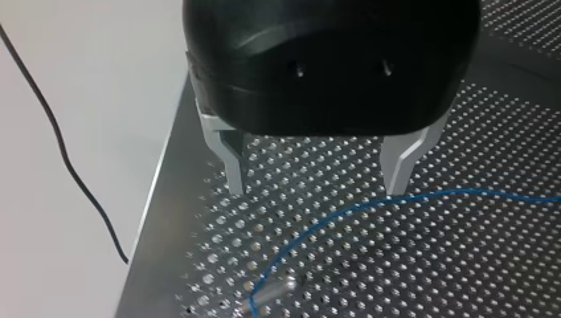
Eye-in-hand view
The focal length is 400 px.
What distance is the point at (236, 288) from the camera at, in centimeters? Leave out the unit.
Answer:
39.0
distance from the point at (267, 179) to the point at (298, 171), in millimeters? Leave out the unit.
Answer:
37
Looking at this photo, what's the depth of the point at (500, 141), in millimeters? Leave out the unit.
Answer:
579
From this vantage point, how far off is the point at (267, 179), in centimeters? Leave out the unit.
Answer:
45.1
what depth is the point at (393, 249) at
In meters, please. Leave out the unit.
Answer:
0.459
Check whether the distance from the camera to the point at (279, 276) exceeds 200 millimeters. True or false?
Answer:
True.
